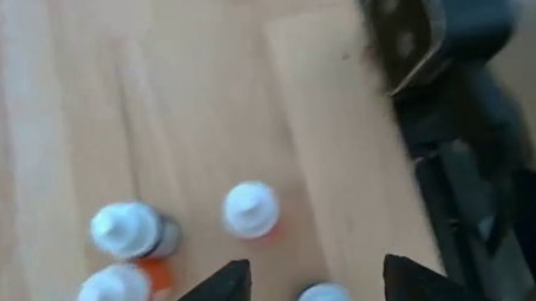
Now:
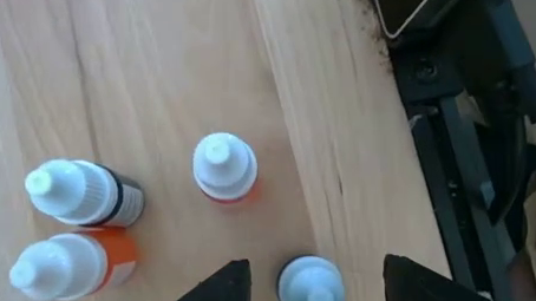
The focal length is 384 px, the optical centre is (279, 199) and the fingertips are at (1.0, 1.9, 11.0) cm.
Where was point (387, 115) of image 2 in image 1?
[392, 158]
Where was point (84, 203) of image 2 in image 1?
[135, 239]
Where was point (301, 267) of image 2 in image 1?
[315, 293]
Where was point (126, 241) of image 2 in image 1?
[164, 270]
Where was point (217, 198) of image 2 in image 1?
[244, 237]
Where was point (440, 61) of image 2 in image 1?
[437, 113]
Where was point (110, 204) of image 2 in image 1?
[154, 239]
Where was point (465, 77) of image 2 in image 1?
[456, 128]
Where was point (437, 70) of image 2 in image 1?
[434, 119]
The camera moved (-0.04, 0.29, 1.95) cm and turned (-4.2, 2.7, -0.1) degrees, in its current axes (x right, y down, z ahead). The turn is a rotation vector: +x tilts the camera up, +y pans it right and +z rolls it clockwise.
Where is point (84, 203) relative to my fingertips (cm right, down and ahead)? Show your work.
Same point in image 1: (135, 239)
Lens distortion: small
With the camera's turn undone = (135, 239) rotated by (4.2, -2.7, 0.1) degrees = (115, 211)
Disparity in x = 115 - 84 = 31 px
Pixels from centre = 115 - 279 = -164 px
Depth = (focal length * move right - pixels from centre * move ahead) / disparity = (384 * (-0.04) - (-164) * 1.95) / 31 = (-15.36 - (-319.8)) / 31 = 304.44 / 31 = 9.8 cm
Right of the camera = (x - centre x) * depth / focal length = (84 - 279) * 9.8 / 384 = -5.0 cm
Down from the camera = (y - centre y) * depth / focal length = (203 - 199) * 9.8 / 384 = 0.1 cm
Offset = (right, down, depth) - fingertips = (-5.0, 0.1, 9.8) - (1.0, 1.9, 11.0) = (-6.0, -1.8, -1.2) cm
Is that point where the fingertips would close? no
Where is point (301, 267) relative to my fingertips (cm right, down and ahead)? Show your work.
Same point in image 1: (315, 293)
Lens distortion: small
With the camera's turn undone = (315, 293) rotated by (4.2, -2.7, 0.1) degrees = (296, 263)
Disparity in x = 296 - 301 = -5 px, too small to triangulate
Depth by eye: about 11.0 cm
Right of the camera = (x - centre x) * depth / focal length = (301 - 279) * 11.0 / 384 = 0.6 cm
Down from the camera = (y - centre y) * depth / focal length = (267 - 199) * 11.0 / 384 = 1.9 cm
Offset = (right, down, depth) - fingertips = (0.6, 1.9, 11.0) - (1.0, 1.9, 11.0) = (-0.4, 0.0, 0.0) cm
Is that point where the fingertips would close? yes
